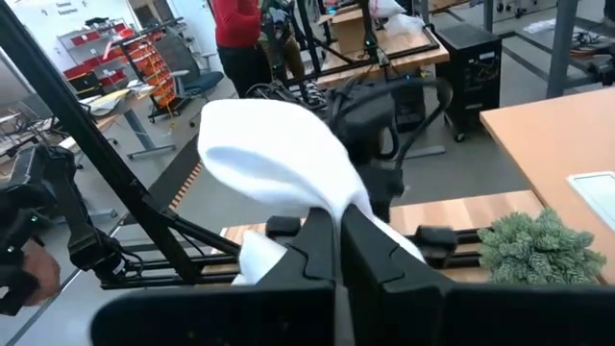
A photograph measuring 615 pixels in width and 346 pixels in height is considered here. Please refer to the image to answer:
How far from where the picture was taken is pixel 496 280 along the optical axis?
17.92 inches

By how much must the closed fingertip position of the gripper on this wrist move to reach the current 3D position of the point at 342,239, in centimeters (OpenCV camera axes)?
(0.0, 0.1, -2.1)

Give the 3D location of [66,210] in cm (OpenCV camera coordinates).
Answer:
(-57.5, 9.3, 73.9)

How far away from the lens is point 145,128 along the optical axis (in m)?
4.182

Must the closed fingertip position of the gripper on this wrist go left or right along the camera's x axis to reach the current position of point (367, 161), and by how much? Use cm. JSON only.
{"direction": "right", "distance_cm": 5.4}

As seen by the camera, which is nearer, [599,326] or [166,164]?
[599,326]

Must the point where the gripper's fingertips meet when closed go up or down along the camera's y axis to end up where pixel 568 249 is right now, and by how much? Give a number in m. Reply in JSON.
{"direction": "down", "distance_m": 0.084}

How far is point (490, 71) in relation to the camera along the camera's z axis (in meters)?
1.820

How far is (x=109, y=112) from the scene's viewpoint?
2.849m

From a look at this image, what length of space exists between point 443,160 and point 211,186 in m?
1.938

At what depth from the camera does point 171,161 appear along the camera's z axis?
11.325ft

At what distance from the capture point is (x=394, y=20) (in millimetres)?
2204

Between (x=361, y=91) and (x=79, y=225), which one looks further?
(x=79, y=225)

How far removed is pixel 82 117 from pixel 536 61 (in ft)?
10.770

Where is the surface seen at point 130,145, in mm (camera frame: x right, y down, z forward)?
(-2172, -318, 3815)

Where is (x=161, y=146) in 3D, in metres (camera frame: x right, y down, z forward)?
(-1.738, -0.299, 3.733)

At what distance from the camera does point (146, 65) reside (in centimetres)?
376.0

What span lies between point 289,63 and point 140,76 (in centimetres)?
214.7

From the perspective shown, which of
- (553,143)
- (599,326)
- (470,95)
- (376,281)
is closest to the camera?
(599,326)

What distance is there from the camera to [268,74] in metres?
2.388

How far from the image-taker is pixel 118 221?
8.868 feet

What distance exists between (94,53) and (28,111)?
5.289 feet

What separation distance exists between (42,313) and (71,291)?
18.2 centimetres

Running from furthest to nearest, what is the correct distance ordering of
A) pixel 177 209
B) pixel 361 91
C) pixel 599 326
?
pixel 177 209 > pixel 361 91 > pixel 599 326

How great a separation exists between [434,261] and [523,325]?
1.062 ft

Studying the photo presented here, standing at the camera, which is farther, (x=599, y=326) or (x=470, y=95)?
(x=470, y=95)

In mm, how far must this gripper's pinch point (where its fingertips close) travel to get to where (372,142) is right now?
222
